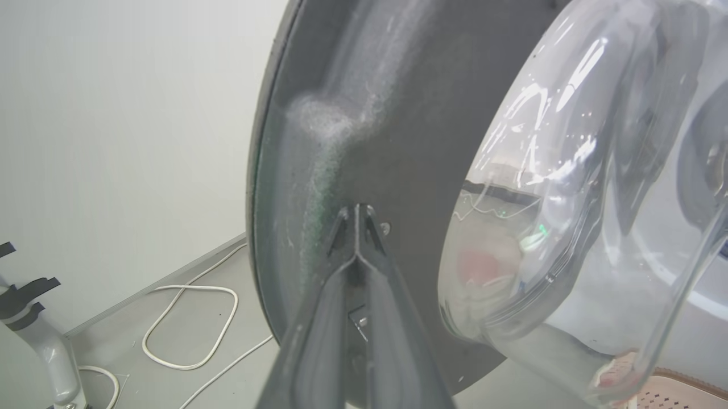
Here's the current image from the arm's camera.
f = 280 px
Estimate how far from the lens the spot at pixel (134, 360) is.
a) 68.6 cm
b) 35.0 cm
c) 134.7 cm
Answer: a) 68.6 cm
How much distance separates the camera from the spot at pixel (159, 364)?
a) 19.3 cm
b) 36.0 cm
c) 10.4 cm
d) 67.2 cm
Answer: d) 67.2 cm
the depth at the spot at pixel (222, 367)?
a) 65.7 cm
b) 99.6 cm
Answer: a) 65.7 cm
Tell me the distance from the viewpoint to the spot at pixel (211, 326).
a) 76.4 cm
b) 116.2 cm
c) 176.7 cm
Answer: a) 76.4 cm
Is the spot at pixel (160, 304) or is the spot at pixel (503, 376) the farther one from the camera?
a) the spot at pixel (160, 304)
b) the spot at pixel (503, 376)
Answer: a) the spot at pixel (160, 304)
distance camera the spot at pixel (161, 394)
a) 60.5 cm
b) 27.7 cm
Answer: a) 60.5 cm
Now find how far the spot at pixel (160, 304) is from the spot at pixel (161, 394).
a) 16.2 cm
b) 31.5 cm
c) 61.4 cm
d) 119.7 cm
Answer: b) 31.5 cm
